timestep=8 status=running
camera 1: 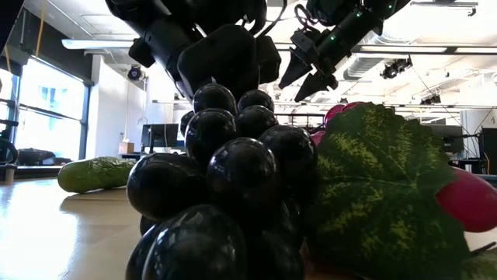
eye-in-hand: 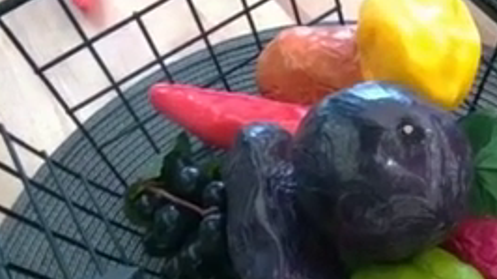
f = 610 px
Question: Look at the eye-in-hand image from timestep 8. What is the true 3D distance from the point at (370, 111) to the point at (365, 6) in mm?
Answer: 70

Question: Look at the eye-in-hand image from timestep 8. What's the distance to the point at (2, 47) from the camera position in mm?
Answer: 431

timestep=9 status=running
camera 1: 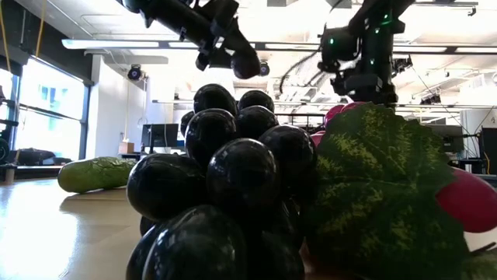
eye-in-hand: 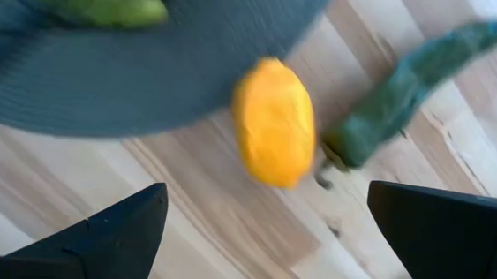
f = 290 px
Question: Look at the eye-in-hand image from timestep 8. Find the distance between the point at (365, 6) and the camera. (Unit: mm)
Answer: 262

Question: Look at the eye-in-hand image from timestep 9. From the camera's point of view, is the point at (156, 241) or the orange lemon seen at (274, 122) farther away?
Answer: orange lemon seen at (274, 122)

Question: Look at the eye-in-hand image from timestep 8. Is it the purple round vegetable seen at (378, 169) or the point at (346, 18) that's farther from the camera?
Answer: point at (346, 18)

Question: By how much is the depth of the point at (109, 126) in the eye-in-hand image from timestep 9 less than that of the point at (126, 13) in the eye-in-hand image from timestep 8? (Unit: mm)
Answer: 230

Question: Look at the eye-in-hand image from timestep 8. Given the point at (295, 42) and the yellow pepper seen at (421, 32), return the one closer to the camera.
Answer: yellow pepper seen at (421, 32)

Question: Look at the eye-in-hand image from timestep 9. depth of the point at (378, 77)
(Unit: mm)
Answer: 198

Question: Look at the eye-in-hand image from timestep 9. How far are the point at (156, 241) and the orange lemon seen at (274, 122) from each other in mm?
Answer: 87

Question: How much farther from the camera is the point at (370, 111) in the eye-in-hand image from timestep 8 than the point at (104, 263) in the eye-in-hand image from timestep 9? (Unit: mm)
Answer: 146

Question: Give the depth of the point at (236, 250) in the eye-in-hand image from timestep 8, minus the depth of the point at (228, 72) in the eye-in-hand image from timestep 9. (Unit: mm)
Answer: 41

